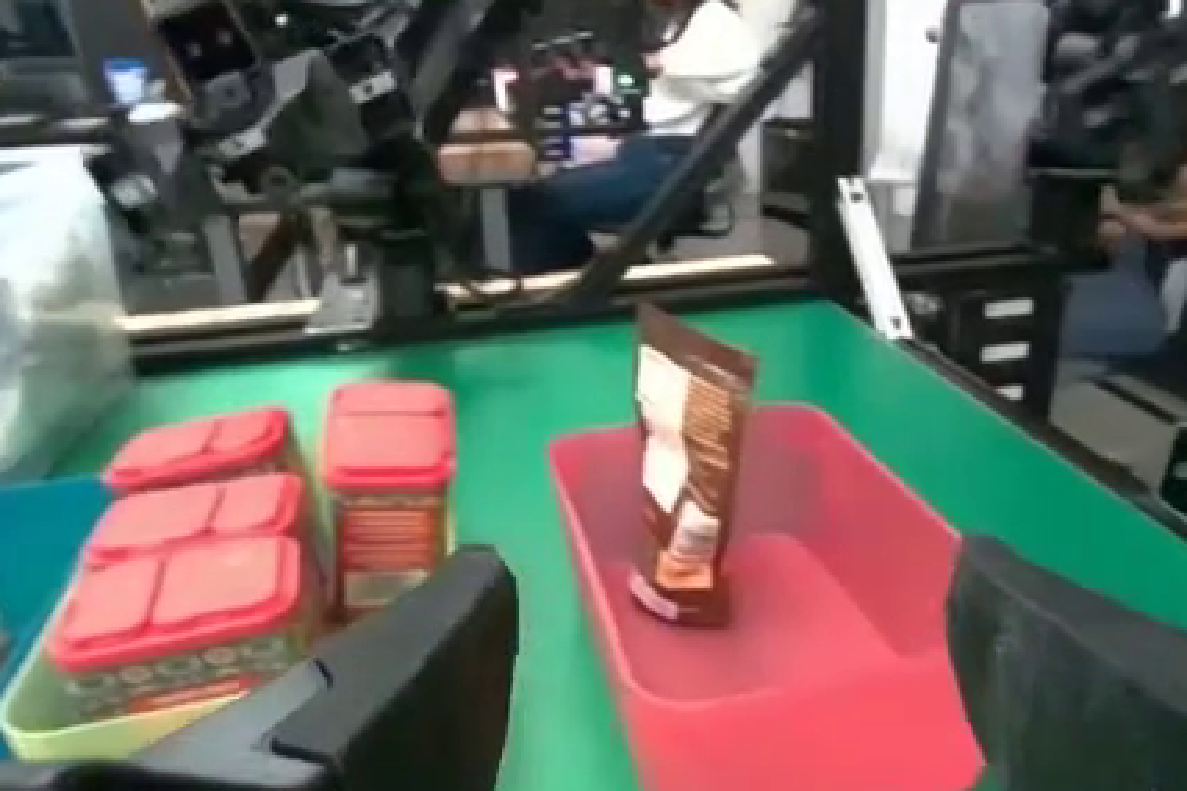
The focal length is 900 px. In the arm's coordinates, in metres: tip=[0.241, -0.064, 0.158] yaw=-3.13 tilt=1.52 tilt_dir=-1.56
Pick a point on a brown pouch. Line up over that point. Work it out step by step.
Brown pouch: pixel (683, 528)
Going straight down, the gripper lands: below the image
Offset right in the image ≈ -0.001 m
Offset up in the image ≈ 0.212 m
Image right, in the arm's axes = (cos(yaw), sin(yaw)) = (cos(-3.13), sin(-3.13)) = (-1.000, -0.012)
Image up, in the arm's axes = (-sin(yaw), cos(yaw)) = (0.012, -1.000)
Move = offset right × image right + offset up × image up = -0.001 × (-1.000, -0.012) + 0.212 × (0.012, -1.000) = (0.004, -0.212) m
New position = tip + move = (0.241, -0.064) + (0.004, -0.212) = (0.245, -0.276) m
Distance to move = √(0.004² + (-0.212)²) = 0.212 m
Already lined up (within 0.02 m)? 0.212 ≥ 0.02, so no
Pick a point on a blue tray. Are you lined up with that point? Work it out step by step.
Blue tray: pixel (12, 531)
Going straight down, the gripper lands: below the image
Offset right in the image ≈ -0.277 m
Offset up in the image ≈ 0.229 m
Image right, in the arm's axes = (cos(yaw), sin(yaw)) = (cos(-3.13), sin(-3.13)) = (-1.000, -0.012)
Image up, in the arm's axes = (-sin(yaw), cos(yaw)) = (0.012, -1.000)
Move = offset right × image right + offset up × image up = -0.277 × (-1.000, -0.012) + 0.229 × (0.012, -1.000) = (0.280, -0.226) m
New position = tip + move = (0.241, -0.064) + (0.280, -0.226) = (0.521, -0.290) m
Distance to move = √(0.280² + (-0.226)²) = 0.360 m
Lined up (within 0.02 m)? 0.360 ≥ 0.02, so no
